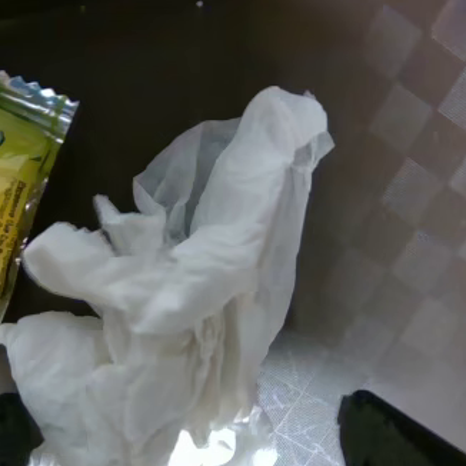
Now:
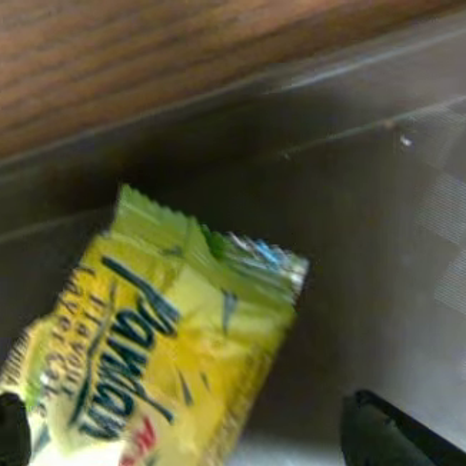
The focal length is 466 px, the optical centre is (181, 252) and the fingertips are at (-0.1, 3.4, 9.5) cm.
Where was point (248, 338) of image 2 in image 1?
[6, 172]
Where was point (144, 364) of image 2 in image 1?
out of view
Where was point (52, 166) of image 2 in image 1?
out of view
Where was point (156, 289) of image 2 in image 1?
out of view
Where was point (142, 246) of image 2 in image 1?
out of view
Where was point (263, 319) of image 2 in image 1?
[22, 153]
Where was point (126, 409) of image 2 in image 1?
out of view
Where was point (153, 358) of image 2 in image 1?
out of view
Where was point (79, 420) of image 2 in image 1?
out of view
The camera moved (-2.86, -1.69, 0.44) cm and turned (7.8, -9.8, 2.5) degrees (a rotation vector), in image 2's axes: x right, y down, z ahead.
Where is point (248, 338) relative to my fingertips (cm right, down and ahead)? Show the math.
Same point in image 1: (6, 172)
Lens distortion: small
Corrected for the turn = (6, 172) rotated by (-7.8, 9.8, -2.5) degrees = (92, 244)
Parallax in x = 92 − 248 = -156 px
Pixels from centre = 92 − 181 = -89 px
Depth = (focal length × move right − pixels from centre × move ahead) ÷ parallax = (466 × (-2.86) − (-89) × 0.44) ÷ (-156) = (-1332.76 − (-39.16)) ÷ (-156) = -1293.6 ÷ (-156) = 8.3 cm
Right of the camera = (x − centre x) × depth ÷ focal length = (248 − 181) × 8.3 ÷ 466 = 1.2 cm
Down from the camera = (y − centre y) × depth ÷ focal length = (338 − 252) × 8.3 ÷ 466 = 1.5 cm
From the fingertips = (right, down, depth) − fingertips = (1.2, 1.5, 8.3) − (-0.1, 3.4, 9.5) = (1.3, -1.9, -1.2) cm
Between the fingers? no
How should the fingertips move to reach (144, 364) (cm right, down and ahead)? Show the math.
Same point in image 1: out of view, so can't triangulate
Depth ≈ 10.0 cm
Right of the camera = (x − centre x) × depth ÷ focal length = (144 − 181) × 10.0 ÷ 466 = -0.8 cm
Down from the camera = (y − centre y) × depth ÷ focal length = (364 − 252) × 10.0 ÷ 466 = 2.4 cm
From the fingertips = (right, down, depth) − fingertips = (-0.8, 2.4, 10.0) − (-0.1, 3.4, 9.5) = (-0.7, -1.0, 0.5) cm
Between the fingers? maybe
